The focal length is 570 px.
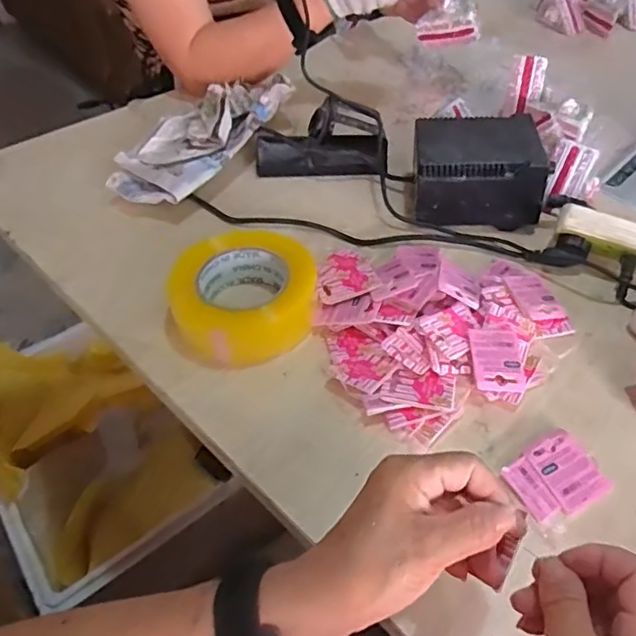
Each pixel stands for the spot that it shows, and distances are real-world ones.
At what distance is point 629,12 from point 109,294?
1.15 meters

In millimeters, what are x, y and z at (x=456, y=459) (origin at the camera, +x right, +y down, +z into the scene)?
(75, 76, 298)

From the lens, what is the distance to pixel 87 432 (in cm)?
108.3

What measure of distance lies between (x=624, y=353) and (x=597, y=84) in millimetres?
614

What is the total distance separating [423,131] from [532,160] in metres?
0.14

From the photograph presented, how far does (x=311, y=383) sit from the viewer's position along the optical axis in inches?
19.87

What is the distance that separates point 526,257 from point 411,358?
0.21 metres

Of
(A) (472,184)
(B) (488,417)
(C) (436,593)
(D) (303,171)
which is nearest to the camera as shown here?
(C) (436,593)

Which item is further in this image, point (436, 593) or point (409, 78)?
point (409, 78)

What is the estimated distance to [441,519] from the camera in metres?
0.28

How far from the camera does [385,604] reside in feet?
0.89

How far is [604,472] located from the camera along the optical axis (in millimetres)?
432

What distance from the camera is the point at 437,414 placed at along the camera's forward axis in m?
0.47

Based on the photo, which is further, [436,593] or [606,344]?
[606,344]

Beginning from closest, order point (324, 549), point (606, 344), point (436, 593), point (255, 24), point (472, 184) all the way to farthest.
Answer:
point (324, 549), point (436, 593), point (606, 344), point (472, 184), point (255, 24)

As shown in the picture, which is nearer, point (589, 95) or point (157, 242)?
point (157, 242)

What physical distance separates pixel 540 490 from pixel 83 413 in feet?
3.11

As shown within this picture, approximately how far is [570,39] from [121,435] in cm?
114.3

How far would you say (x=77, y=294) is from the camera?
1.954 feet

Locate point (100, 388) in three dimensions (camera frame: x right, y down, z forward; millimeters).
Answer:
(-432, 142, 1232)

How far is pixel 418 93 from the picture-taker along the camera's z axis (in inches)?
34.16

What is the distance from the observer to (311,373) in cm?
51.1

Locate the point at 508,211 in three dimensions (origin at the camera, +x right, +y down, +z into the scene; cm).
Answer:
(22.1, -12.2, 62.1)
